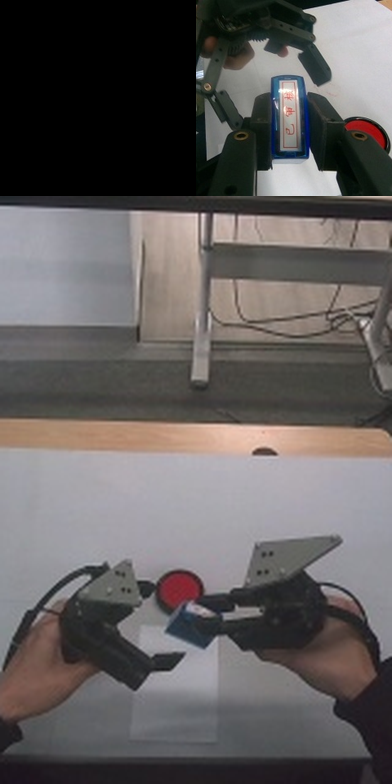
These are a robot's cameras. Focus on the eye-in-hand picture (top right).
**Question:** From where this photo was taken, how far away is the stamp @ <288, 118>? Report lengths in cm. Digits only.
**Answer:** 8.8

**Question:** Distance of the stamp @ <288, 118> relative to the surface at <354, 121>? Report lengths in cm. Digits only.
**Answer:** 20.5

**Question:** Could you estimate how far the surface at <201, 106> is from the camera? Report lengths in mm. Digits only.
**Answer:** 1051

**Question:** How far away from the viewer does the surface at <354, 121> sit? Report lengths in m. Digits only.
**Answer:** 0.271

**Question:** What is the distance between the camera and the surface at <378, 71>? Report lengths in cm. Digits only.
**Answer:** 35.7

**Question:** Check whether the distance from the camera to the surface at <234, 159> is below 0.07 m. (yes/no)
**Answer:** yes

